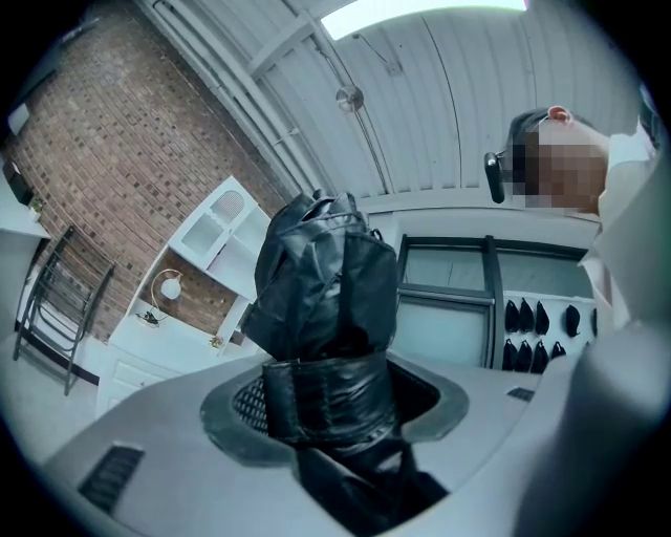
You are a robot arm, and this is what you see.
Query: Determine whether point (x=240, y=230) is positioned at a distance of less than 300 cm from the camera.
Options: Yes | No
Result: Yes
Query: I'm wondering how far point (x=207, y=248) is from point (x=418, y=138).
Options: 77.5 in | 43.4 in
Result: 77.5 in
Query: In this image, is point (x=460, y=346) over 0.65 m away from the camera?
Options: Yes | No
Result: Yes
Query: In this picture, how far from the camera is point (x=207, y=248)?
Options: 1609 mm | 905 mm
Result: 905 mm
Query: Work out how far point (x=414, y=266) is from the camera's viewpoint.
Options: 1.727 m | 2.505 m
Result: 1.727 m
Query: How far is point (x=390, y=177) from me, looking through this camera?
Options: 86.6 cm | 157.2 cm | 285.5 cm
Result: 157.2 cm
